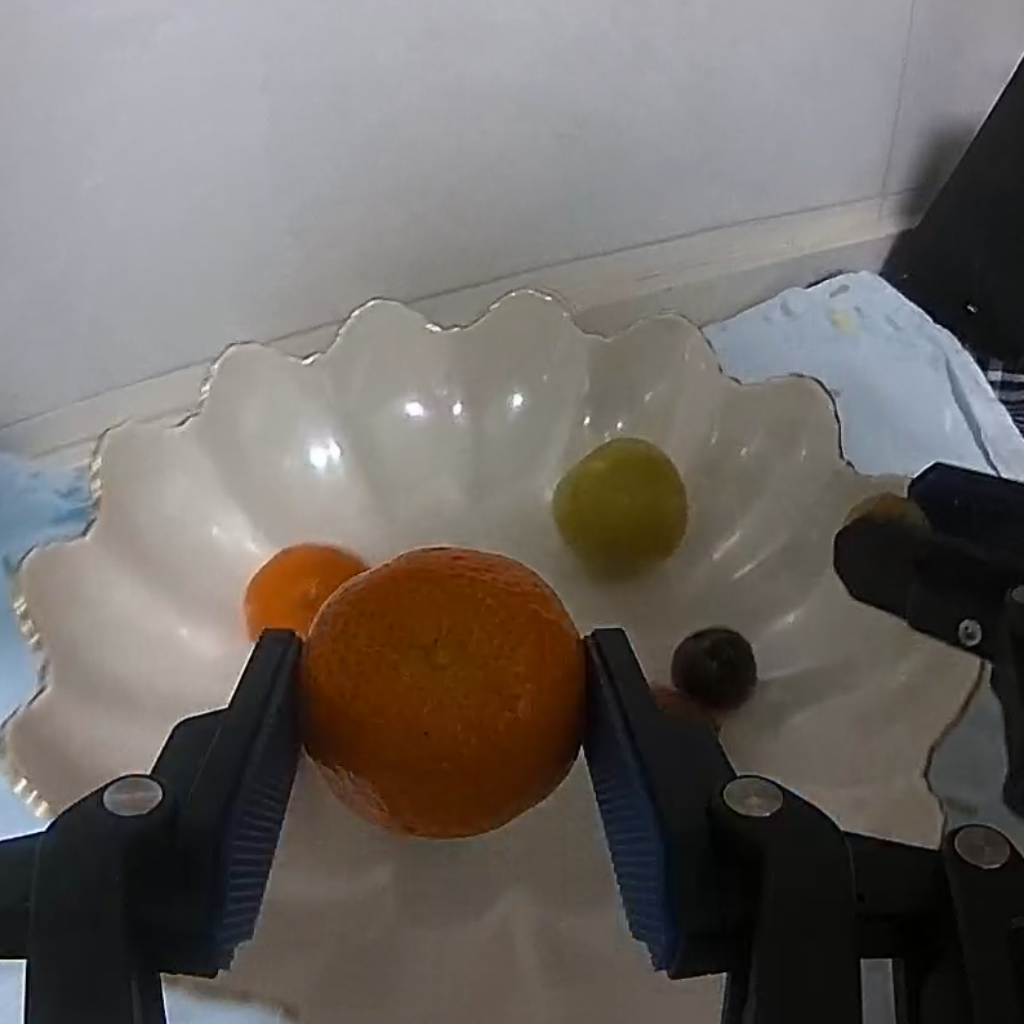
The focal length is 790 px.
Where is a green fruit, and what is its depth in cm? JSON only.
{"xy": [618, 508], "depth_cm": 26.5}
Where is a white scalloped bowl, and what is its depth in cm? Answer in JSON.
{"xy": [424, 964], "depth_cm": 17.0}
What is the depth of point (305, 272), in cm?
31.5
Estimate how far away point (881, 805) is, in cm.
16.4
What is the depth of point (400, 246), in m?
0.33
